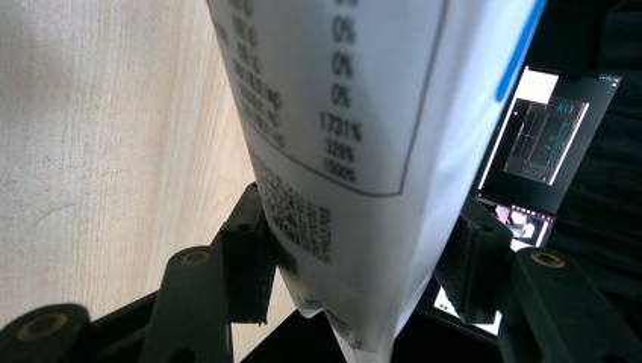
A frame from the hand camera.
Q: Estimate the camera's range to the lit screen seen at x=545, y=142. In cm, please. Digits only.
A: 133.1
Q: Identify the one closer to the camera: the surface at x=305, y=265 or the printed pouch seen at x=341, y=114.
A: printed pouch seen at x=341, y=114
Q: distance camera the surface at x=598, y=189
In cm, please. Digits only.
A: 161.0
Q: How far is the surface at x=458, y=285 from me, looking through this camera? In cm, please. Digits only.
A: 8.2
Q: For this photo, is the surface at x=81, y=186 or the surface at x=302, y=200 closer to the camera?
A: surface at x=302, y=200
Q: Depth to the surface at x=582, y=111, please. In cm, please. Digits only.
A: 125.9
